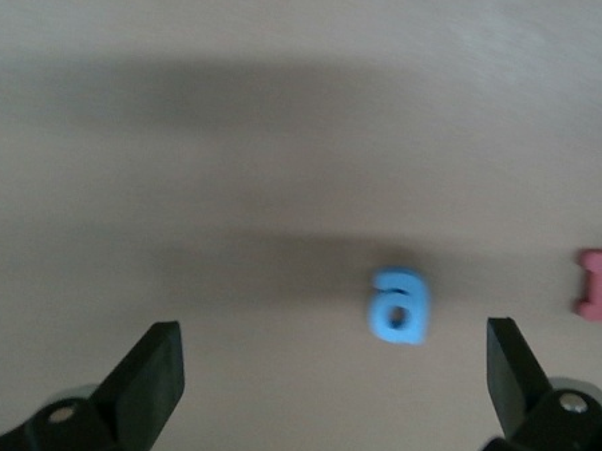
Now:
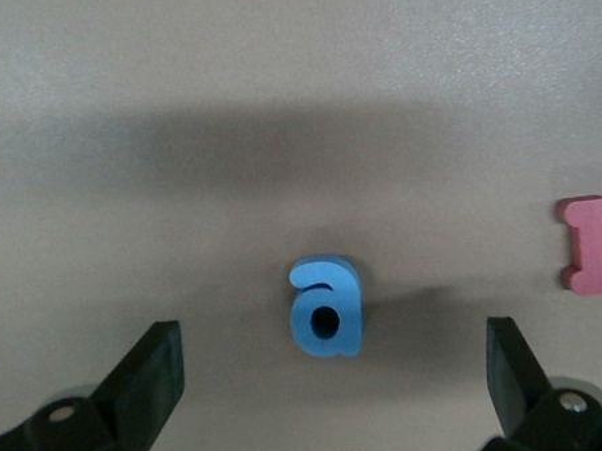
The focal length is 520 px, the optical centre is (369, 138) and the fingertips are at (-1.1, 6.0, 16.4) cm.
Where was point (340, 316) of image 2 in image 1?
[412, 314]
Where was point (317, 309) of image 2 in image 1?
[394, 307]
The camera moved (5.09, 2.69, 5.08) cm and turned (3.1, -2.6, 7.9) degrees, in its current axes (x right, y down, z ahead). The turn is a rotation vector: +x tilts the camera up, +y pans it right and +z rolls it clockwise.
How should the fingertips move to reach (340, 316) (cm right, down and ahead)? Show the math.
Match in image 1: (412, 314)
Lens distortion: small
With the camera's turn undone = (412, 314) rotated by (-3.1, 2.6, -7.9) degrees = (463, 338)
Disparity in x = 463 - 340 = 123 px
Pixels from centre = 463 - 369 = 94 px
Depth = (focal length * move right - pixels from centre * move ahead) / disparity = (520 * 5.09 - 94 * 5.08) / 123 = (2646.8 - 477.52) / 123 = 2169.28 / 123 = 17.6 cm
Right of the camera = (x - centre x) * depth / focal length = (340 - 369) * 17.6 / 520 = -1.0 cm
Down from the camera = (y - centre y) * depth / focal length = (316 - 138) * 17.6 / 520 = 6.0 cm
From the fingertips = (right, down, depth) - fingertips = (-1.0, 6.0, 17.6) - (-1.1, 6.0, 16.4) = (0.1, 0.0, 1.2) cm
Would closing now pinch that exact spot? maybe
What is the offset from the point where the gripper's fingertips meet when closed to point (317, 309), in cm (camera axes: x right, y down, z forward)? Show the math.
Match in image 1: (394, 307)
Lens distortion: small
With the camera's turn undone = (394, 307) rotated by (-3.1, 2.6, -7.9) degrees = (444, 333)
Disparity in x = 444 - 317 = 127 px
Pixels from centre = 444 - 369 = 75 px
Depth = (focal length * move right - pixels from centre * move ahead) / disparity = (520 * 5.09 - 75 * 5.08) / 127 = (2646.8 - 381) / 127 = 2265.8 / 127 = 17.8 cm
Right of the camera = (x - centre x) * depth / focal length = (317 - 369) * 17.8 / 520 = -1.8 cm
Down from the camera = (y - centre y) * depth / focal length = (309 - 138) * 17.8 / 520 = 5.9 cm
From the fingertips = (right, down, depth) - fingertips = (-1.8, 5.9, 17.8) - (-1.1, 6.0, 16.4) = (-0.7, -0.1, 1.4) cm
Would closing now pinch that exact spot? no
